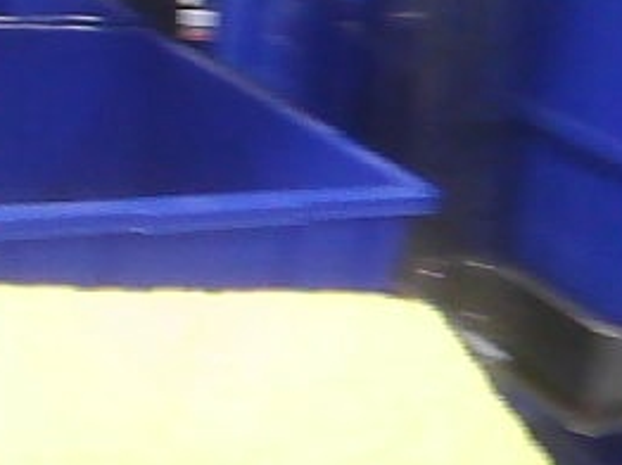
Operator: What's the distance from my viewpoint to point (364, 186) (centimeters)?
Robot: about 81.9 centimeters
Operator: What's the distance from my viewpoint to point (464, 274) (centimeters)?
Robot: about 97.1 centimeters
Operator: What's the distance from my viewpoint to point (570, 326) (centimeters)?
Robot: about 94.8 centimeters
Operator: What's the distance from my viewpoint to point (532, 250) (centimeters)?
Robot: about 100.1 centimeters
